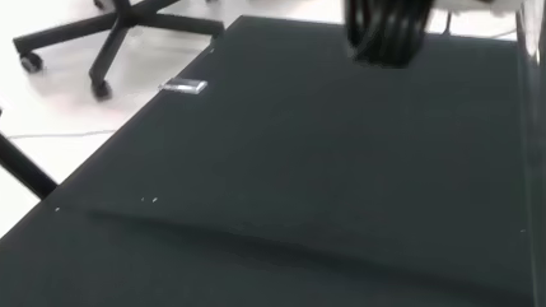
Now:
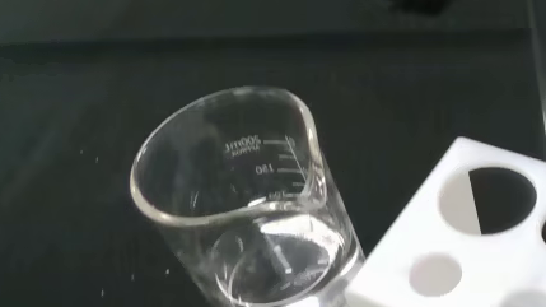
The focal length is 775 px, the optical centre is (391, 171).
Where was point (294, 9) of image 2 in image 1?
[475, 254]
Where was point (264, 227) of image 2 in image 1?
out of view
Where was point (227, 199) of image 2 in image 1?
out of view
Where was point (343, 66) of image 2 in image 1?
out of view
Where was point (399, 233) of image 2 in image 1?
out of view
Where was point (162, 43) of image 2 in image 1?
[353, 261]
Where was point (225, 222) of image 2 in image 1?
out of view
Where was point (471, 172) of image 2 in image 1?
out of view
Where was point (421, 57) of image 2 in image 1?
out of view
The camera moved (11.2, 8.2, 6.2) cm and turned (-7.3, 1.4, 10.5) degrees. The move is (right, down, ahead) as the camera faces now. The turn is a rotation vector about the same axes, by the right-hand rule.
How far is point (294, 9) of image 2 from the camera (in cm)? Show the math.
In image 1: (475, 254)
Lens distortion: small
Corrected for the turn = (475, 254) rotated by (7.3, -1.4, -10.5) degrees = (460, 141)
Shift in x = 460 - 294 = 166 px
Pixels from centre = 460 - 391 = 69 px
Depth = (focal length * move right - pixels from centre * move ahead) / shift = (775 * 11.2 - 69 * 6.2) / 166 = (8680 - 427.8) / 166 = 8252.2 / 166 = 49.7 cm
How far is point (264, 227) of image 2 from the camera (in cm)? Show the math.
In image 1: out of view, so can't triangulate
Estimated depth: about 25.8 cm
